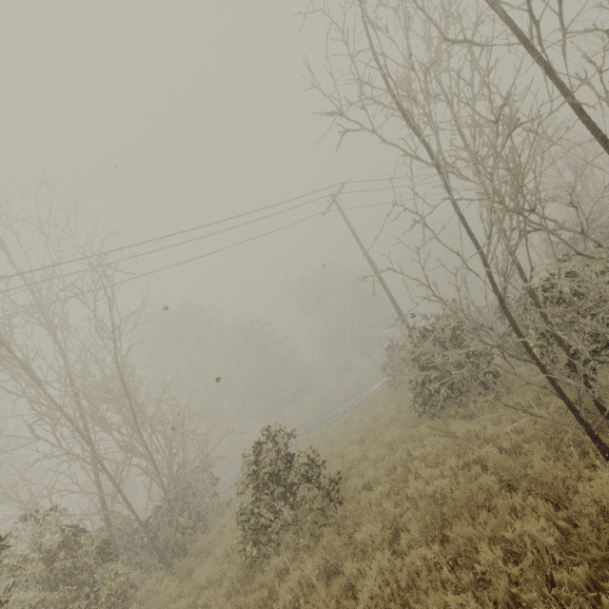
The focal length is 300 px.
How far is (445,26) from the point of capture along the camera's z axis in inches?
290

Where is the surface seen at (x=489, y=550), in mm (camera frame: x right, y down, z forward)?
(2469, 3282, 4062)

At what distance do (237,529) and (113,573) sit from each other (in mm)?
4539

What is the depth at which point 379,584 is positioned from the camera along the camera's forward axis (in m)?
5.03

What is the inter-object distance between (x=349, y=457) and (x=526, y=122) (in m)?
10.6

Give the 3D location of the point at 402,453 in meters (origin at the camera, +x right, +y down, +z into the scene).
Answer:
(2.95, 4.51, 9.22)

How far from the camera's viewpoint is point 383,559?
4.97 m

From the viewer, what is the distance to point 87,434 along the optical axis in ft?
33.9

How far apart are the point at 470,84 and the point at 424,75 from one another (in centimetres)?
267

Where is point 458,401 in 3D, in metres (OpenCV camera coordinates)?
(5.41, 3.40, 10.73)

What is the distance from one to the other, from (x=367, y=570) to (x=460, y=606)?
4.76ft

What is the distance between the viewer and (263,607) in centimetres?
596

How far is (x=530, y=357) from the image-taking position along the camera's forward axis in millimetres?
5652

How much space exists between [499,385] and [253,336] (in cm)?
2732

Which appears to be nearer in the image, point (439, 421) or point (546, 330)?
point (546, 330)

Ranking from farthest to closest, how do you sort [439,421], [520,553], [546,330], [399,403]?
[399,403]
[439,421]
[546,330]
[520,553]

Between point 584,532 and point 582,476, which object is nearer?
point 584,532

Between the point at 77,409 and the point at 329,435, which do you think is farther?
the point at 329,435

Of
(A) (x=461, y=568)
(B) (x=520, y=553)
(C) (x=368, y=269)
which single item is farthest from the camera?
(C) (x=368, y=269)

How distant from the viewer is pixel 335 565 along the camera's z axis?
5898mm

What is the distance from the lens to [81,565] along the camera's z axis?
21.8 feet

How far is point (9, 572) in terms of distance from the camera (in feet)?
20.3
